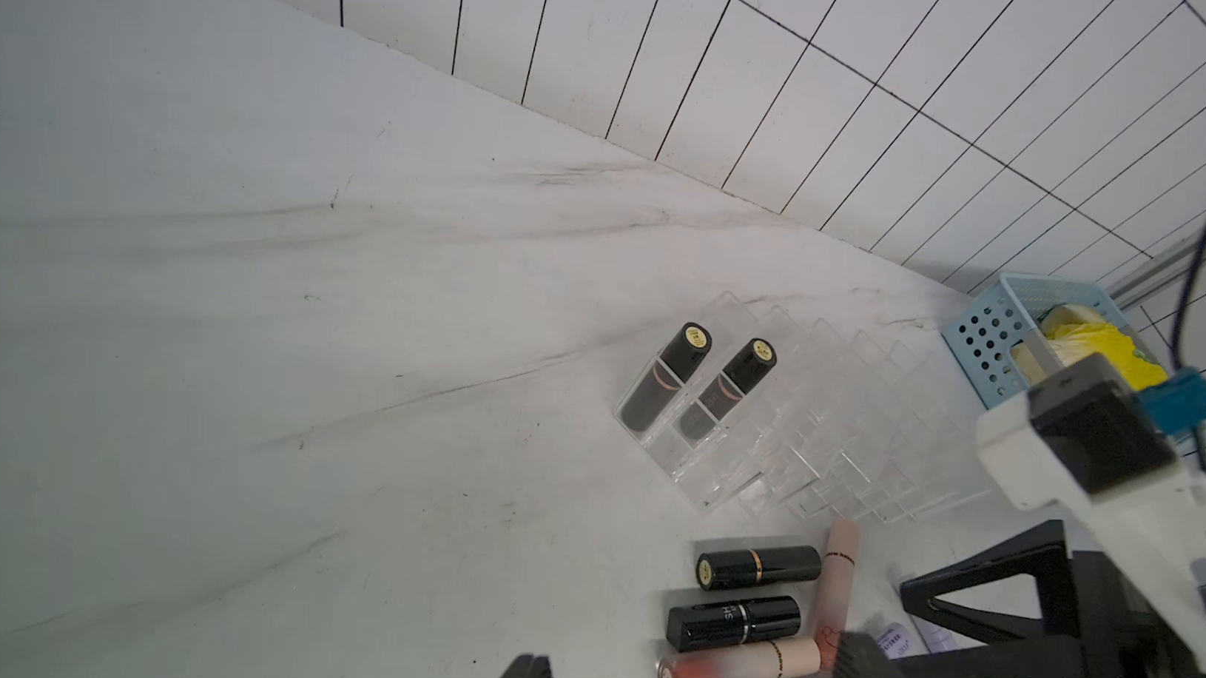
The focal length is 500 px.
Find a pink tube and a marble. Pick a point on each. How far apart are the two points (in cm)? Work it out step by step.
Pink tube: at (840, 556), depth ≈ 31.6 cm
Marble: at (308, 297), depth ≈ 25.4 cm
Offset in the image plane ≈ 32.6 cm
Depth offset = 31.6 - 25.4 = 6.2 cm
Straight-line distance = sqrt(offset in the image plane^2 + depth offset^2) = sqrt(32.6^2 + 6.2^2) = 33.2 cm
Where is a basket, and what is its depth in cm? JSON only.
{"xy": [1003, 315], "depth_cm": 49.5}
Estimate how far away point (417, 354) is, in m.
0.267
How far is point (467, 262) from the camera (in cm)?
31.0
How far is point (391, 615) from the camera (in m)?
0.208
